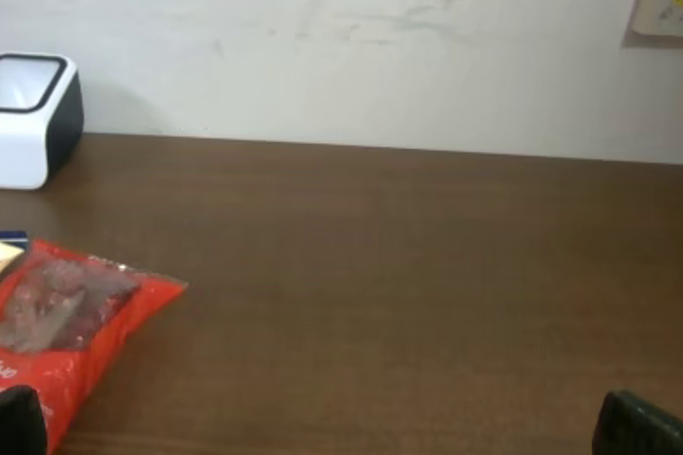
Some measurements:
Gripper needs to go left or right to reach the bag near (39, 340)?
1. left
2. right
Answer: 1
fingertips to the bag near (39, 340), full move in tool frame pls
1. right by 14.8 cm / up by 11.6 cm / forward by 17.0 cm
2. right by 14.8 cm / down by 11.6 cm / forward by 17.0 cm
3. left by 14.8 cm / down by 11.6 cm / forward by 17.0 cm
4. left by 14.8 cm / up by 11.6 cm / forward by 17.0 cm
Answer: 3
